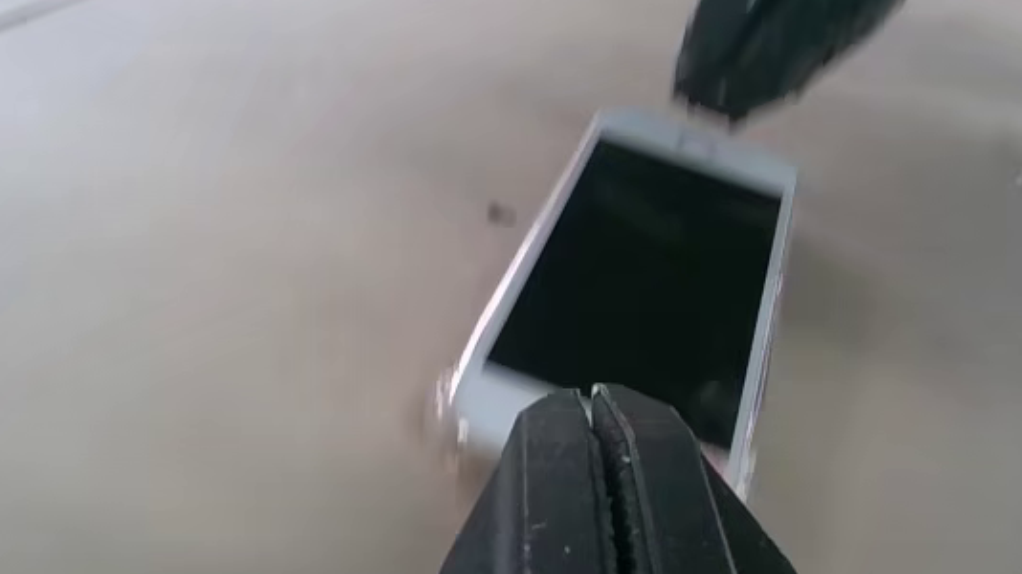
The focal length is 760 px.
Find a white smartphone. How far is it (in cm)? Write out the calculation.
Position in the image: (693, 209)
Opposite edges: (508, 273), (774, 314)
Apparent size = sqrt((774 - 508)**2 + (314 - 273)**2) = 269 px
Physical size ~ 6.0 cm
Distance from the camera = focal length * physical size / apparent size = 760 * 6.0 / 269 = 17.0 cm
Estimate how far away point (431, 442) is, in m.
0.140
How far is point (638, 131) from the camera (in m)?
0.209
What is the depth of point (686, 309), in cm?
16.4
